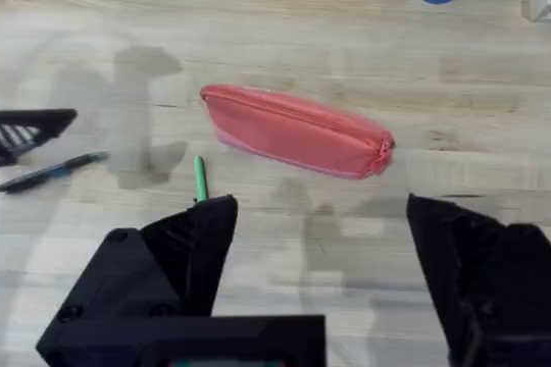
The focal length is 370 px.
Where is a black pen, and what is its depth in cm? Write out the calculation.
Location: (50, 170)
Edges: (0, 191), (108, 154)
Span in pixels = √((108 - 0)² + (191 - 154)²) = 114 px
Actual span ≈ 14.9 cm
Depth = focal length · actual span / span in pixels = 370 · 14.9 / 114 = 48.4 cm
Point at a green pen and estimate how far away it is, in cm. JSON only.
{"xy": [201, 175], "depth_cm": 48.3}
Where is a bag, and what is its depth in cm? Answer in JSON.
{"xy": [294, 129], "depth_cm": 40.8}
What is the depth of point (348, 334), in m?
0.460
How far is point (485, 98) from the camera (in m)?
0.491
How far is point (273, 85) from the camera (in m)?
0.502
